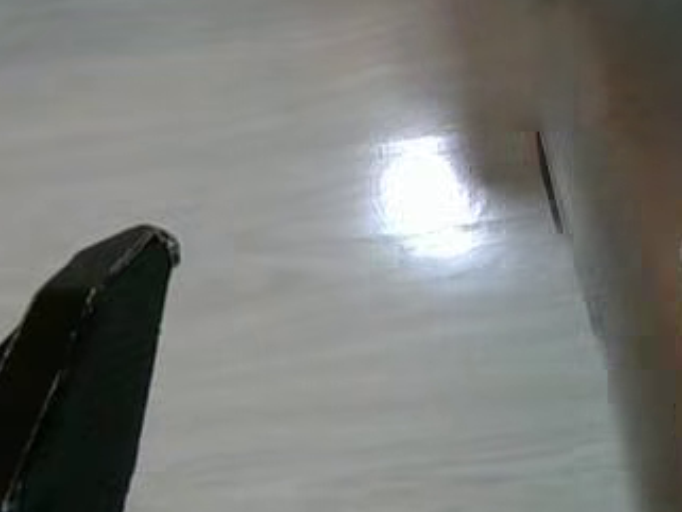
Operator: How much more distant than the spot at pixel (56, 349) is the spot at pixel (387, 234)? Tell me briefly.
Robot: Around 481 mm deeper.
Operator: Tell me how far into the scene the spot at pixel (347, 483) sits, measured from the camera. Tell me briefly.
Robot: Maybe 623 mm.
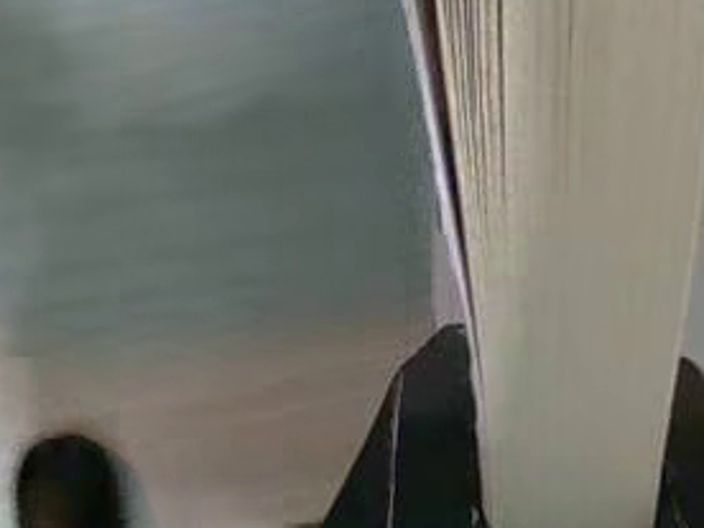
Operator: Tell me how far into the scene the spot at pixel (434, 503) sits, measured from the camera. Tell me briefly.
Robot: Maybe 74 mm.
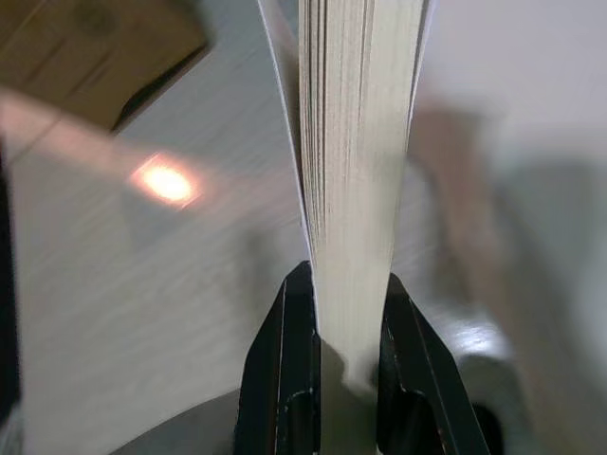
Operator: Tell me how far into the scene the thick white book at (360, 141) sits, measured from the camera. Tell me briefly.
Robot: Maybe 68 mm.
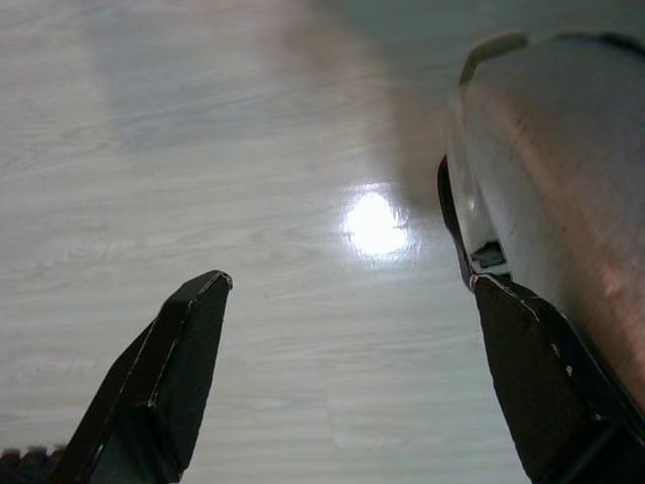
Operator: Tell me how far into the scene the floor at (251, 150) sits, measured from the camera. Tell me briefly.
Robot: Maybe 529 mm.
